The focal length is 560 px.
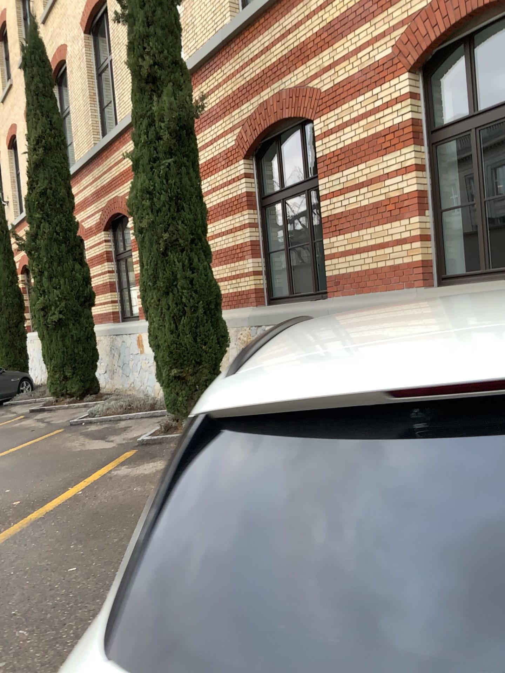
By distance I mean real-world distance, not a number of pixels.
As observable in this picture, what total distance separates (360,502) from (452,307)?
67 cm

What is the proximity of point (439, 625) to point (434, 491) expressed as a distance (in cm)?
16

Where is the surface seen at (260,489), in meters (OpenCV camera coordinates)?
(0.01, 0.24, 0.83)

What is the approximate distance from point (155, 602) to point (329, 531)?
27 cm

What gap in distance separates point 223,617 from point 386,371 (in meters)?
0.41

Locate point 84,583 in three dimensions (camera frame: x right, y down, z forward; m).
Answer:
(-1.02, 1.55, 3.42)

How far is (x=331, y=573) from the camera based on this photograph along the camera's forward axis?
699 millimetres

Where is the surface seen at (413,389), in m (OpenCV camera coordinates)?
(0.22, 0.08, 0.77)

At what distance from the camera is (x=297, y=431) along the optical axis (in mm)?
880

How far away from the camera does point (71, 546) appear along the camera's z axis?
4043mm

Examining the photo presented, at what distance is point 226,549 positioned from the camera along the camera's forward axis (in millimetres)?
783

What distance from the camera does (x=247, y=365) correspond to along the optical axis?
1152 mm

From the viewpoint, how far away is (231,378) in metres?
1.04

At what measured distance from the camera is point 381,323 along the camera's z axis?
1.21 metres

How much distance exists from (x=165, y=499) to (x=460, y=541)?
0.46m

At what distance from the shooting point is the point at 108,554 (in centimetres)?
379

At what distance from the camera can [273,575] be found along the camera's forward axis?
0.73 meters

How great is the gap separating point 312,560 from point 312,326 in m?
0.78
